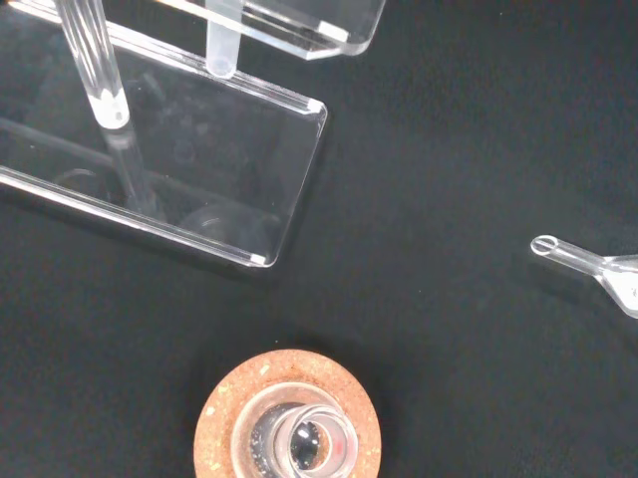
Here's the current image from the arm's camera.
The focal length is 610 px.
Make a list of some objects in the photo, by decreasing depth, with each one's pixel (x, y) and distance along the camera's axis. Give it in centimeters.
- clear acrylic rack: [99, 118], 29.1 cm
- translucent plastic tube: [84, 21], 22.2 cm

